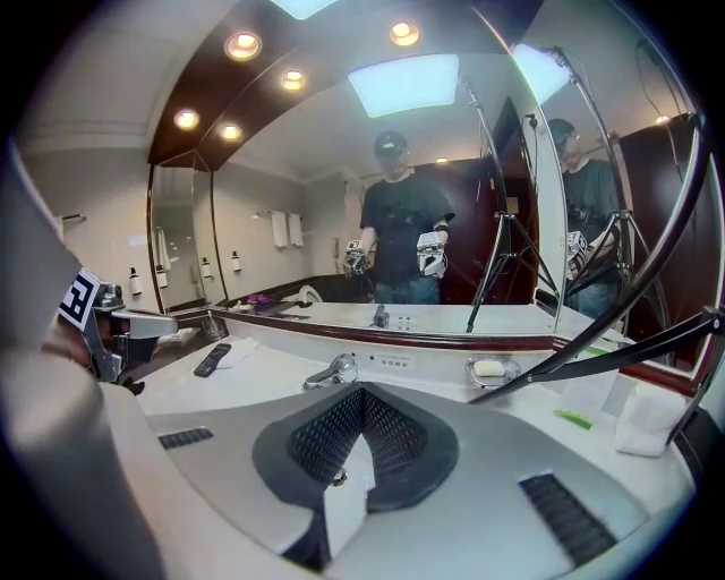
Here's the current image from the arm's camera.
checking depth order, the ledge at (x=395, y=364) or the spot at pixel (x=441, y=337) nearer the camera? the spot at pixel (x=441, y=337)
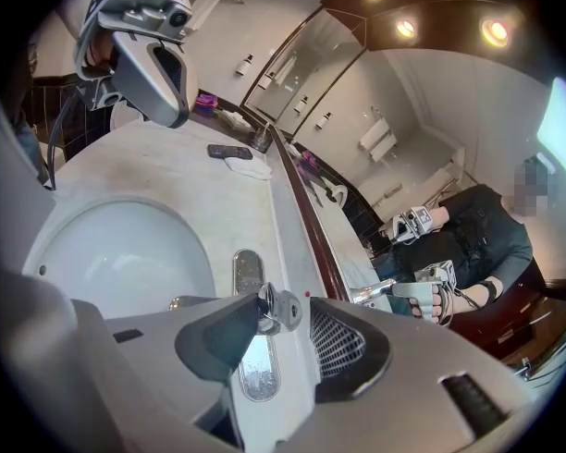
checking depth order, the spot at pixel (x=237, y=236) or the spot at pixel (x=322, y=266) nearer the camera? the spot at pixel (x=322, y=266)
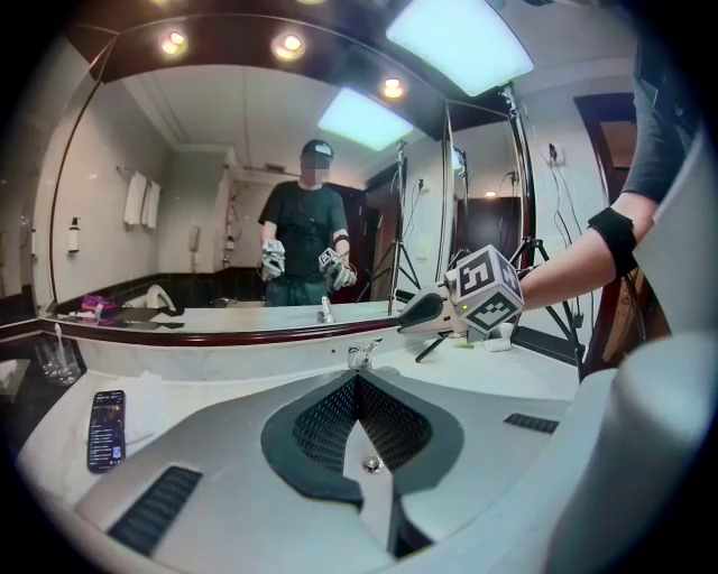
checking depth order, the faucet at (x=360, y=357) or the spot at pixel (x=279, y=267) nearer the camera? the faucet at (x=360, y=357)
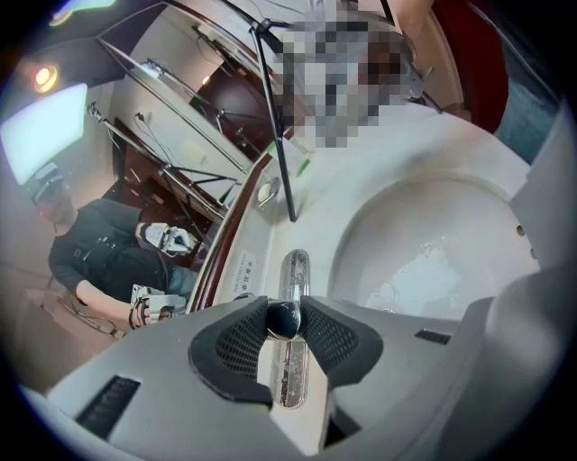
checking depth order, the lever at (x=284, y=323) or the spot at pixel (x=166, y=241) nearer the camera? the lever at (x=284, y=323)
